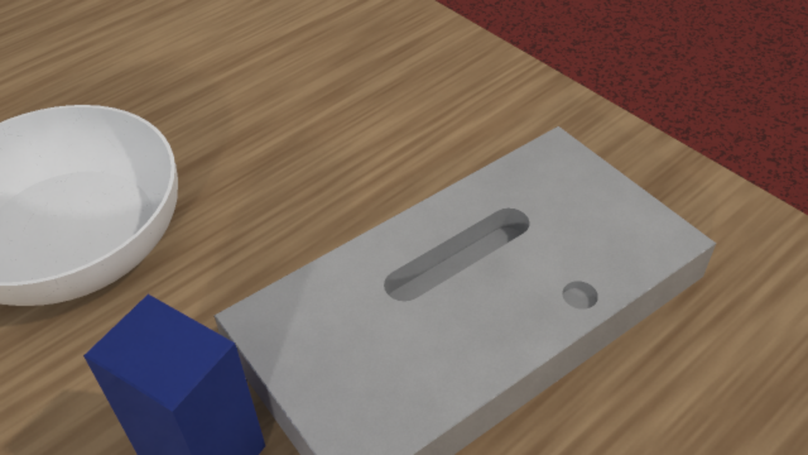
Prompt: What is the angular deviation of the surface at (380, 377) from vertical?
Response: about 90°

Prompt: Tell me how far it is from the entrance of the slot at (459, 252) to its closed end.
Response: about 1.4 cm

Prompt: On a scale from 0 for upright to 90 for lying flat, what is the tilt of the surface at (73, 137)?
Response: about 26°

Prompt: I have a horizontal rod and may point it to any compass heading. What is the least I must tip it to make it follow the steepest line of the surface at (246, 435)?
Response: about 90°

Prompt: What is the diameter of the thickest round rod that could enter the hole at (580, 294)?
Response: about 1.6 cm

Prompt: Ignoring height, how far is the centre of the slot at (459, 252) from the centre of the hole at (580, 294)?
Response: about 5.8 cm

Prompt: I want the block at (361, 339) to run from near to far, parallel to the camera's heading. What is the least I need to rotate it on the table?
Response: about 55°

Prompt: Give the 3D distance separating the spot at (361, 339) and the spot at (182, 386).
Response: about 9.3 cm

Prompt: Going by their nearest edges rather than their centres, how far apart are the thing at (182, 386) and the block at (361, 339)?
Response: about 1.0 cm

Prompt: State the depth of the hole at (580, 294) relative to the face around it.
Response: about 0.5 cm

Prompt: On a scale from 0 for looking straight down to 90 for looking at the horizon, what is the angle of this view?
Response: about 42°

